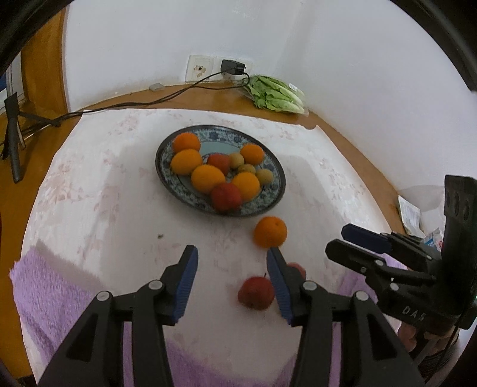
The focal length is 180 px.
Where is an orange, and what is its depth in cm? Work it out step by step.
Position in the image: (270, 233)
Opposite edges: (253, 232), (287, 232)
Span in pixels = 287 - 253 = 34 px
Actual span: about 3.5 cm
Depth = focal length * actual span / span in pixels = 180 * 3.5 / 34 = 18.5 cm
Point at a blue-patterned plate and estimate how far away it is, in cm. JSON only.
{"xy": [222, 140], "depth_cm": 28.2}
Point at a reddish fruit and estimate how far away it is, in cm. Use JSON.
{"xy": [255, 293], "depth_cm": 13.7}
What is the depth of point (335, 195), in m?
0.30
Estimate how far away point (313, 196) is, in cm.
27.4
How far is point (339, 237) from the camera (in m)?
0.24
